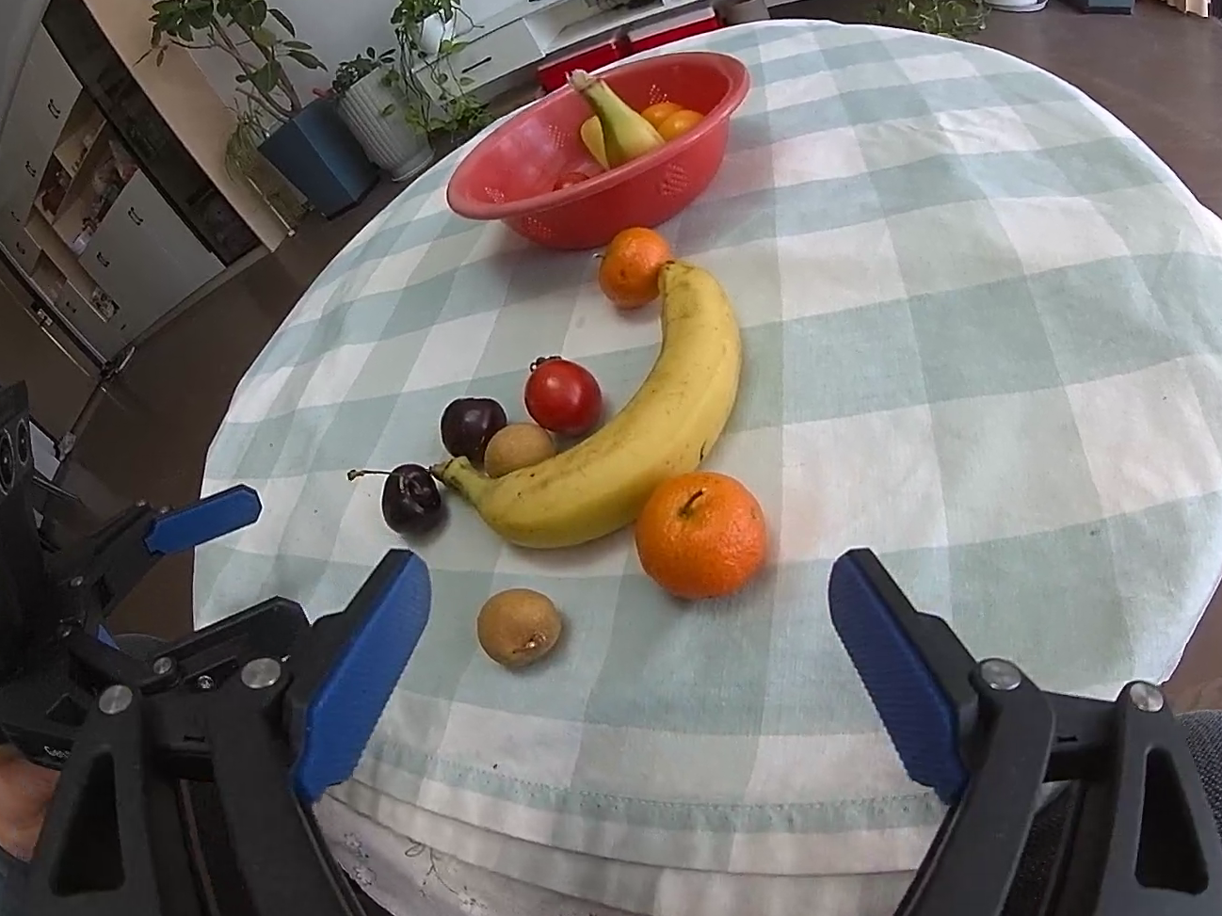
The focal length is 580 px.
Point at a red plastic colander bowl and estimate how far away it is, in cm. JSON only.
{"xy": [682, 181], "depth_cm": 28.6}
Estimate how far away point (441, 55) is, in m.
1.812
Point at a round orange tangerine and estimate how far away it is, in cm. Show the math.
Location: (700, 534)
Edges: (638, 551), (765, 519)
Size in the image = √((765 - 638)² + (551 - 519)²) = 131 px
Actual size ≈ 3.8 cm
Depth = focal length × actual size / size in the image = 580 × 3.8 / 131 = 16.8 cm
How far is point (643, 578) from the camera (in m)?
0.185
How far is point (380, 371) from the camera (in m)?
0.340
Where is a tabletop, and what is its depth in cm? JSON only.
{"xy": [955, 331], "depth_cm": 19.1}
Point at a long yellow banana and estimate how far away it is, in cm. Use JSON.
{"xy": [644, 425], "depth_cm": 19.1}
